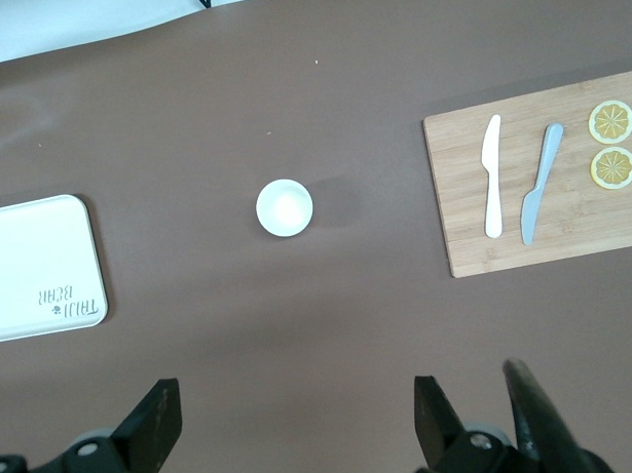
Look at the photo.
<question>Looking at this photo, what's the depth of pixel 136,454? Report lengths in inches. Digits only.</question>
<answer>4.5</answer>
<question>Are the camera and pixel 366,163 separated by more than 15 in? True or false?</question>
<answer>true</answer>
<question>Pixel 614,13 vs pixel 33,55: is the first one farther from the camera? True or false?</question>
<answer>false</answer>
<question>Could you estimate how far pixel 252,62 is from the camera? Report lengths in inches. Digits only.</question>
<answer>23.9</answer>
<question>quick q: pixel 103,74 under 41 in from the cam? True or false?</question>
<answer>true</answer>
